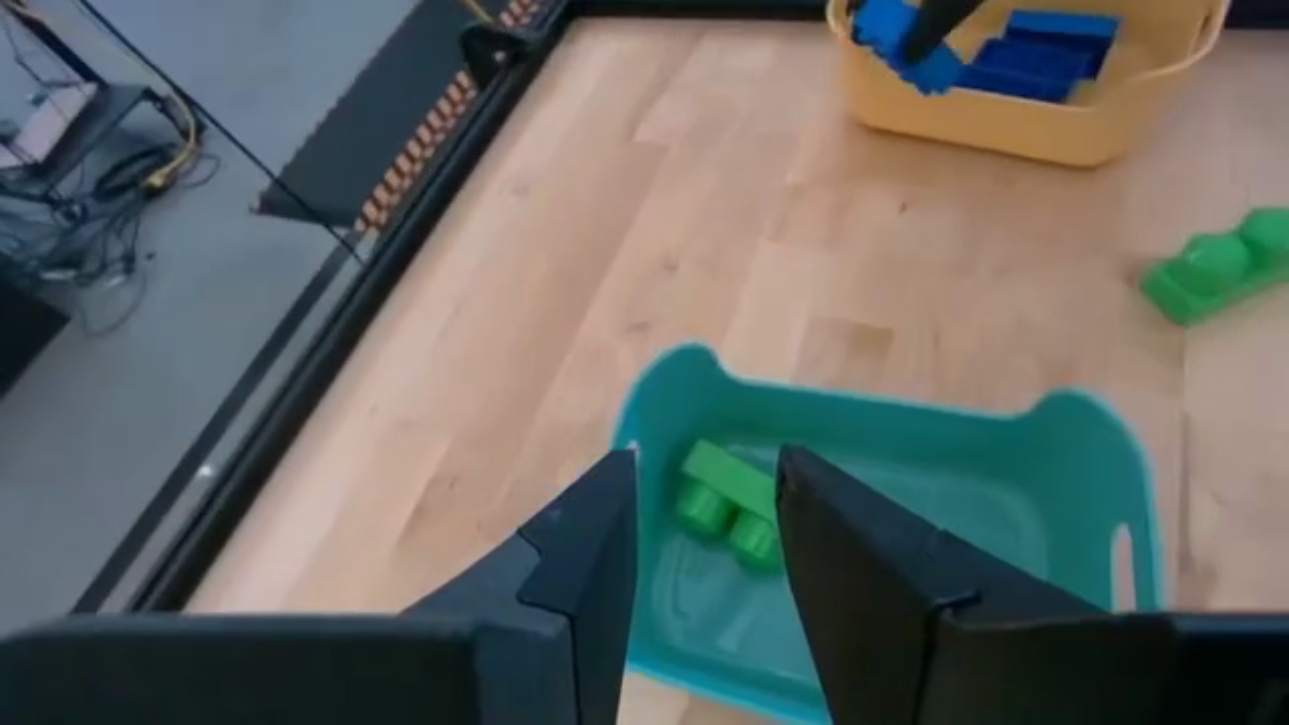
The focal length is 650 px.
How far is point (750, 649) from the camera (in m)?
0.301
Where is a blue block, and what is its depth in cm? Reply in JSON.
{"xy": [1076, 31], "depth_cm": 40.0}
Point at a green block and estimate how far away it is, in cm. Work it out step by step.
Position in the image: (1233, 262)
Edges: (1208, 234), (1238, 298)
Size in pixels = sqrt((1238 - 1208)^2 + (298 - 234)^2) = 71 px
Physical size ≈ 3.7 cm
Depth = focal length * physical size / size in pixels = 650 * 3.7 / 71 = 33.9 cm
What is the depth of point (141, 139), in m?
2.261
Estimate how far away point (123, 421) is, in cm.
166.4
